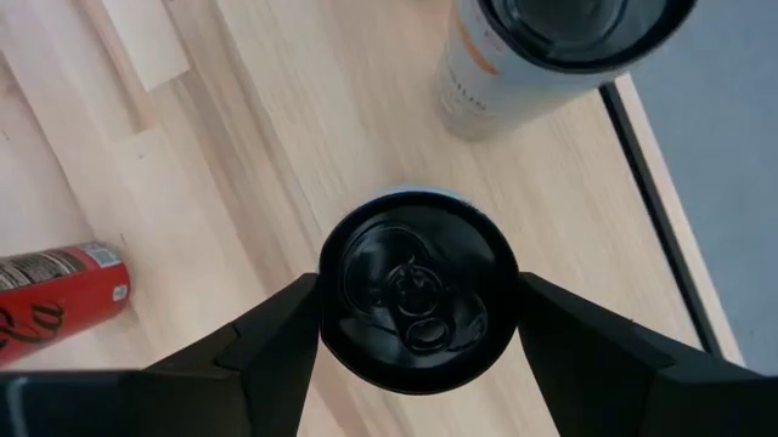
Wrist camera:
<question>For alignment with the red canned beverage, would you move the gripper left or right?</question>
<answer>left</answer>
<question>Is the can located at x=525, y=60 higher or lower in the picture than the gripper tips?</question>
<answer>higher</answer>
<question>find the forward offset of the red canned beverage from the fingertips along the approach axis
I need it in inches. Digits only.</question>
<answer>5.0</answer>
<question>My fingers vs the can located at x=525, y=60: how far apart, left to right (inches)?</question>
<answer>0.9 to the right</answer>
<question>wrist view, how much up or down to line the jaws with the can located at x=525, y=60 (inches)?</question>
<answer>2.3 up</answer>
